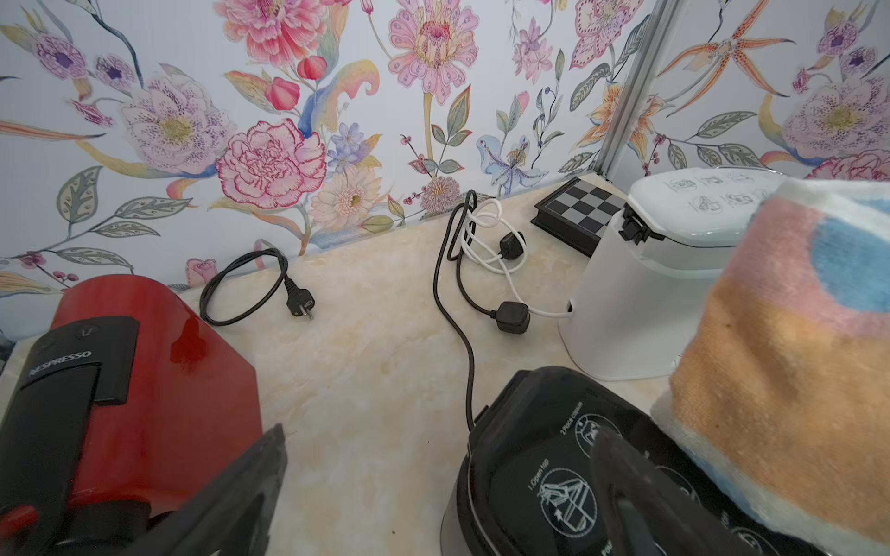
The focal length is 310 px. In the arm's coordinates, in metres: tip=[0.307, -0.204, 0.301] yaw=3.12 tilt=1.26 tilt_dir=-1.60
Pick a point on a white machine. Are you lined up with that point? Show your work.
White machine: at (675, 269)
Going straight down, the gripper lands at: (432, 554)
Gap right in the picture ≈ 0.223 m
Gap up in the picture ≈ 0.178 m
Picture right, in the arm's axes = (cos(yaw), sin(yaw)) = (cos(3.12), sin(3.12)) = (-1.000, 0.022)
Picture up, in the arm's axes = (-sin(yaw), cos(yaw)) = (-0.022, -1.000)
Move = gap right × picture right + gap up × picture up = 0.223 × (-1.000, 0.022) + 0.178 × (-0.022, -1.000) = (-0.227, -0.173) m
Target = tip + move = (0.307, -0.204) + (-0.227, -0.173) = (0.080, -0.377) m
Length of the move = √((-0.227)² + (-0.173)²) = 0.285 m
Lined up (within 0.02 m)? 0.285 ≥ 0.02, so no
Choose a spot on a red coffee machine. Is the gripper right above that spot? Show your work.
Red coffee machine: at (158, 376)
Going straight down, the gripper lands at: (432, 554)
Gap right in the picture ≈ -0.216 m
Gap up in the picture ≈ 0.084 m
Picture right, in the arm's axes = (cos(yaw), sin(yaw)) = (cos(3.12), sin(3.12)) = (-1.000, 0.022)
Picture up, in the arm's axes = (-sin(yaw), cos(yaw)) = (-0.022, -1.000)
Move = gap right × picture right + gap up × picture up = -0.216 × (-1.000, 0.022) + 0.084 × (-0.022, -1.000) = (0.214, -0.089) m
Target = tip + move = (0.307, -0.204) + (0.214, -0.089) = (0.521, -0.293) m
Length of the move = √(0.214² + (-0.089)²) = 0.232 m
Lined up (within 0.02 m)? 0.232 ≥ 0.02, so no
